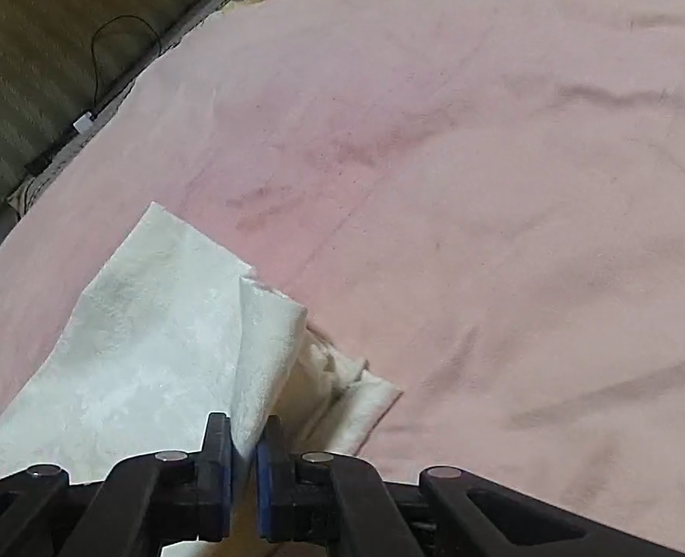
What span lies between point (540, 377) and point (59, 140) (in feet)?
4.409

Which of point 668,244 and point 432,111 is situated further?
point 432,111

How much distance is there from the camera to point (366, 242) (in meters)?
0.234

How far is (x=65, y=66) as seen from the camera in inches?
47.90

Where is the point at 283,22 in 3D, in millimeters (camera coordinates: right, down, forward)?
(-48, -242, 511)

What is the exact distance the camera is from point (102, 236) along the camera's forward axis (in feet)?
1.447

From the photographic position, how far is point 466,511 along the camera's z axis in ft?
0.260

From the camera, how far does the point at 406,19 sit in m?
0.355

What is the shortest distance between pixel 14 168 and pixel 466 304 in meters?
1.375

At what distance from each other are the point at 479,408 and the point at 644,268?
2.36 inches

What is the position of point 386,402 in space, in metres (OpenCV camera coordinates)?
(0.013, 0.036, 0.168)

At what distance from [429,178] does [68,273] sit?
1.083ft

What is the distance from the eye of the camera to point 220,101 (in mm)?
472

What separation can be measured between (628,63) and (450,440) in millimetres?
160

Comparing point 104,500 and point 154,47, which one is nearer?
point 104,500

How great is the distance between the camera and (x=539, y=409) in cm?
14.1

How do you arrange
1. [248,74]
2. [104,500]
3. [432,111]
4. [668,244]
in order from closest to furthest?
1. [104,500]
2. [668,244]
3. [432,111]
4. [248,74]

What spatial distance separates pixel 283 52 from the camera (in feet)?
1.495

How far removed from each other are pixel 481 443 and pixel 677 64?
0.156m

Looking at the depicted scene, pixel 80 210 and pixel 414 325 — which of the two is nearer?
pixel 414 325

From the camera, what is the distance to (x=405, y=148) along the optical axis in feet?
0.854

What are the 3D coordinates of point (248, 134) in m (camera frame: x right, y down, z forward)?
(-0.063, -0.100, 0.390)

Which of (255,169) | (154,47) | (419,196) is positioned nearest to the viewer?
(419,196)
